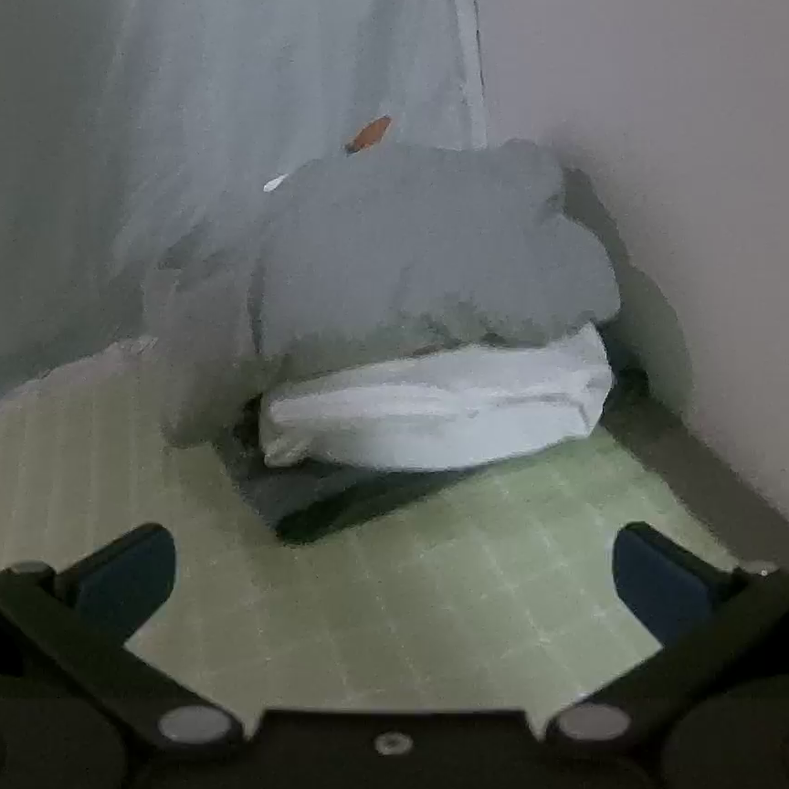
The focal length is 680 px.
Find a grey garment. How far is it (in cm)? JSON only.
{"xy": [383, 252], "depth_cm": 40.5}
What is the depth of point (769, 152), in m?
0.33
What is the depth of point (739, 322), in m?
0.39
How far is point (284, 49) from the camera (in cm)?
57.6
